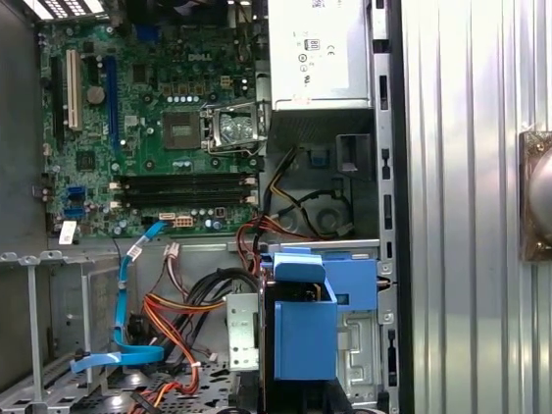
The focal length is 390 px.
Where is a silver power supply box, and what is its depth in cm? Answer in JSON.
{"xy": [321, 63], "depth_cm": 30.3}
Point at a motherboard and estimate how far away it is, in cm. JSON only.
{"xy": [131, 92], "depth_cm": 43.6}
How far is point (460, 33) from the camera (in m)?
0.470
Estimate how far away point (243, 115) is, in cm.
43.9
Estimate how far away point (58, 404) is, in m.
0.302
